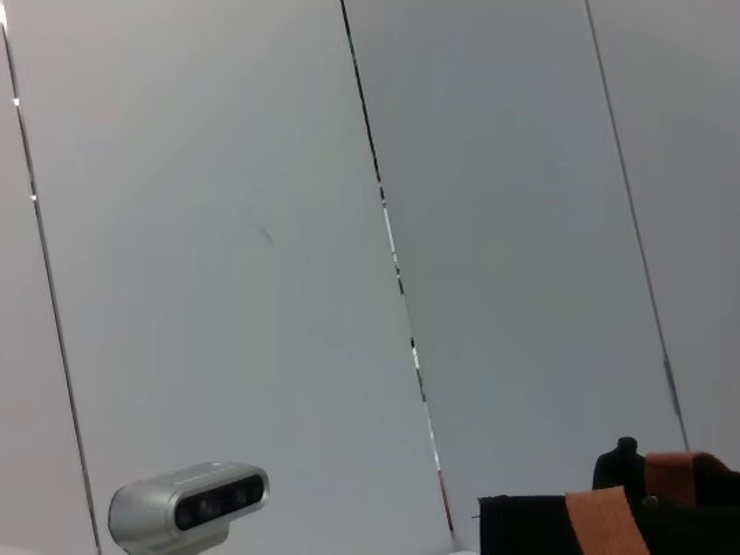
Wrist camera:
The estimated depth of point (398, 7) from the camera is 94.9 cm.
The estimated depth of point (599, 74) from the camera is 71.3 cm.
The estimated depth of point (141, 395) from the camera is 88.8 cm.
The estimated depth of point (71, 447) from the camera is 85.6 cm.
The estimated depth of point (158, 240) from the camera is 91.5 cm.
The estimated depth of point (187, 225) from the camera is 93.0 cm.
